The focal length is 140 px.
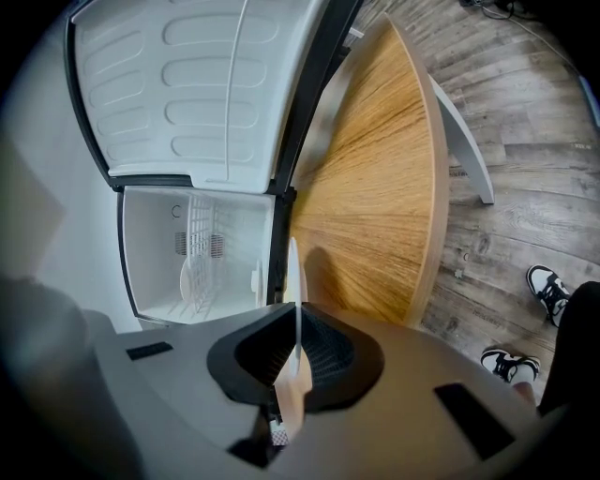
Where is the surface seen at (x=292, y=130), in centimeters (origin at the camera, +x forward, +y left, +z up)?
(18.8, 1.2, 16.2)

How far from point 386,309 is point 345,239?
0.07 meters

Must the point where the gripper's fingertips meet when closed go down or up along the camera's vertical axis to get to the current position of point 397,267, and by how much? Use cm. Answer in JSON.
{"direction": "up", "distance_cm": 3.3}

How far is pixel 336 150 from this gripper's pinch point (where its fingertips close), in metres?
0.18

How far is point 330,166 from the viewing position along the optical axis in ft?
0.58

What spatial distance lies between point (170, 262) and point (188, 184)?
415mm

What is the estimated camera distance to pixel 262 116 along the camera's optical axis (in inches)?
6.61

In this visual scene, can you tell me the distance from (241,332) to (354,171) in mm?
155

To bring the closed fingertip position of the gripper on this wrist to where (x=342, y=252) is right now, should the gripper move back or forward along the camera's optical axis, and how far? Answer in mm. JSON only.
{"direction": "forward", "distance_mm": 33}

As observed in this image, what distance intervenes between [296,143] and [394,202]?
0.630 ft

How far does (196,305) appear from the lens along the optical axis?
0.37 m

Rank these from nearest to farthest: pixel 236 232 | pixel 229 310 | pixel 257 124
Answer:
pixel 257 124 → pixel 229 310 → pixel 236 232

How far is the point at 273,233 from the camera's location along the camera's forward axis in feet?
1.15

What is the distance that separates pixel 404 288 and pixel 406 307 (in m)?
0.01

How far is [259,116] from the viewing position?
0.550 ft

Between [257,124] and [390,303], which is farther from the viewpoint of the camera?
[257,124]

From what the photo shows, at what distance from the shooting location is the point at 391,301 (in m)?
0.08

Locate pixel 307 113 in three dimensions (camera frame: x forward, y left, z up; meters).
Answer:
(0.168, -0.011, 0.178)

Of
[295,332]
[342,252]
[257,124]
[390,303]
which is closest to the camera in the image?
[390,303]

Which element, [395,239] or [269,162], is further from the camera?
[269,162]

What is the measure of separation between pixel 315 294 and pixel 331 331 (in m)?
0.12

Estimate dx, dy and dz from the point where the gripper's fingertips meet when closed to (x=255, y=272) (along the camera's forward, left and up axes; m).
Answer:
(0.304, 0.127, -0.056)

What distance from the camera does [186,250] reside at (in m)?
0.47

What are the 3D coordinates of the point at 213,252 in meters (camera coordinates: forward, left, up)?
(0.504, 0.339, -0.064)

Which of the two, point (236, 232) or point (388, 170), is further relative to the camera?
point (236, 232)

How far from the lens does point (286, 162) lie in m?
0.23

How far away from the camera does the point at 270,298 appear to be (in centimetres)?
37.4
